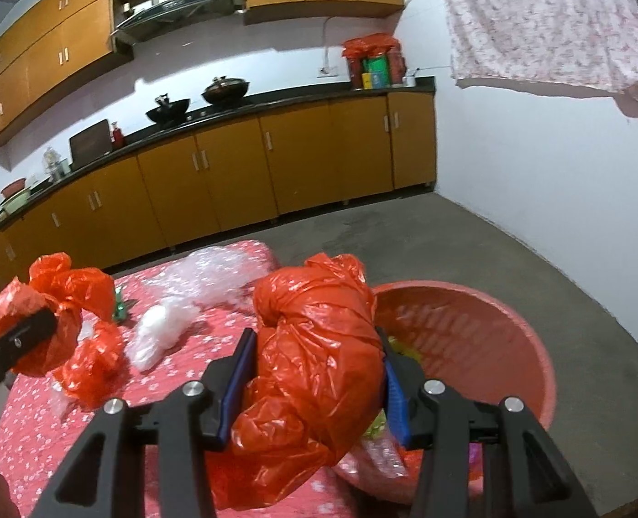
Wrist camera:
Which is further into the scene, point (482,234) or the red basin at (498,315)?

Point (482,234) lies farther out.

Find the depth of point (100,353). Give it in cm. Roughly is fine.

The depth is 24 centimetres.

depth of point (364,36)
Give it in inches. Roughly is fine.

Maybe 64 inches.

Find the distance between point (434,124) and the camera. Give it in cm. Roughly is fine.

I'd say 159 centimetres.

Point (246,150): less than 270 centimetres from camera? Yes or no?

yes

